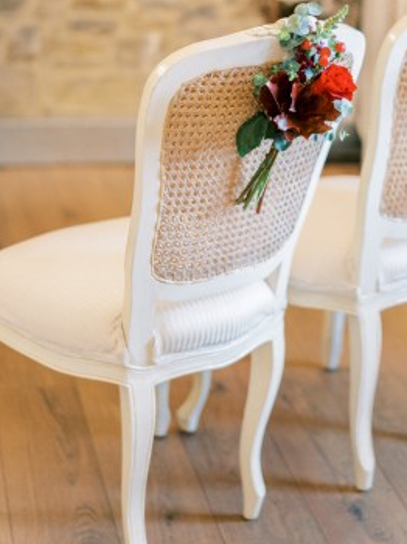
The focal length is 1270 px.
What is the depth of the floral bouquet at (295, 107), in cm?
222.9
